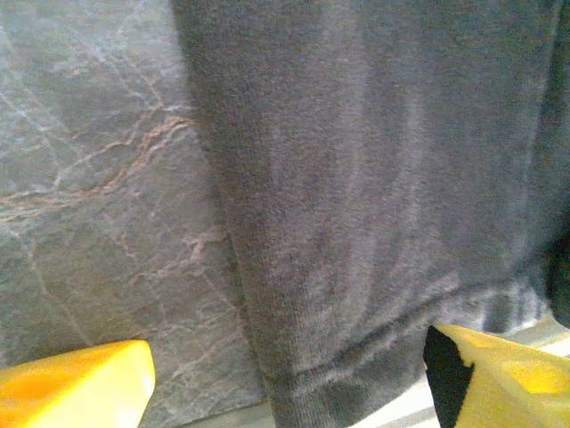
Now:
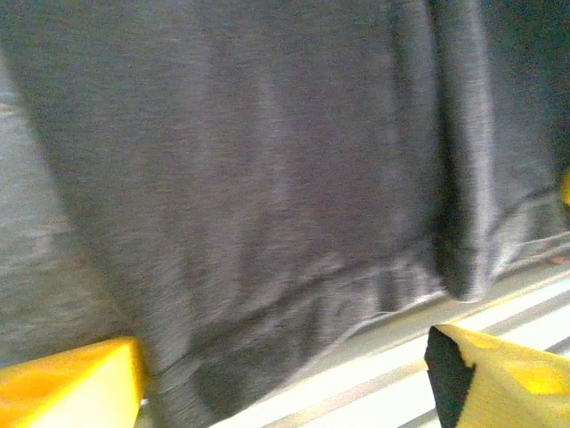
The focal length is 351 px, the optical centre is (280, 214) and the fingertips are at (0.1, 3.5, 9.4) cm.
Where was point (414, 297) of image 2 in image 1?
[523, 321]
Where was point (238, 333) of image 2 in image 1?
[363, 348]
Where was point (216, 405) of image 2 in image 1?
[342, 413]
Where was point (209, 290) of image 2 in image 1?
[345, 305]
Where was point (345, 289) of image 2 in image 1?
[458, 309]
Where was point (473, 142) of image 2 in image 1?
out of view
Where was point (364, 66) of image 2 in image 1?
[513, 92]
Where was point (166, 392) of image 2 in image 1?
[297, 397]
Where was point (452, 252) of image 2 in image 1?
[566, 279]
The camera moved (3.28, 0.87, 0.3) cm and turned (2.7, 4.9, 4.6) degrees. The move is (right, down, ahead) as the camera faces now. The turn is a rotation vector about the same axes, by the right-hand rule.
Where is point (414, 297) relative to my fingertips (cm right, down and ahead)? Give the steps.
In image 1: (523, 321)
Lens distortion: small
Corrected for the turn = (523, 321) rotated by (-2.7, -4.9, -4.6) degrees = (492, 315)
Parallax in x = 492 - 414 = 78 px
Pixels from centre = 492 - 280 = 212 px
Depth = (focal length * move right - pixels from centre * move ahead) / parallax = (351 * 3.28 - 212 * 0.3) / 78 = (1151.28 - 63.6) / 78 = 1087.68 / 78 = 13.9 cm
Right of the camera = (x - centre x) * depth / focal length = (414 - 280) * 13.9 / 351 = 5.3 cm
Down from the camera = (y - centre y) * depth / focal length = (297 - 214) * 13.9 / 351 = 3.3 cm
From the fingertips = (right, down, depth) - fingertips = (5.3, 3.3, 13.9) - (0.1, 3.5, 9.4) = (5.2, -0.2, 4.5) cm
Between the fingers? no
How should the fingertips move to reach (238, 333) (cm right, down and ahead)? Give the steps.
In image 1: (363, 348)
Lens distortion: small
Corrected for the turn = (363, 348) rotated by (-2.7, -4.9, -4.6) degrees = (344, 359)
Parallax in x = 344 - 238 = 106 px
Pixels from centre = 344 - 280 = 64 px
Depth = (focal length * move right - pixels from centre * move ahead) / parallax = (351 * 3.28 - 64 * 0.3) / 106 = (1151.28 - 19.2) / 106 = 1132.08 / 106 = 10.7 cm
Right of the camera = (x - centre x) * depth / focal length = (238 - 280) * 10.7 / 351 = -1.3 cm
Down from the camera = (y - centre y) * depth / focal length = (333 - 214) * 10.7 / 351 = 3.6 cm
From the fingertips = (right, down, depth) - fingertips = (-1.3, 3.6, 10.7) - (0.1, 3.5, 9.4) = (-1.4, 0.1, 1.3) cm
Between the fingers? maybe
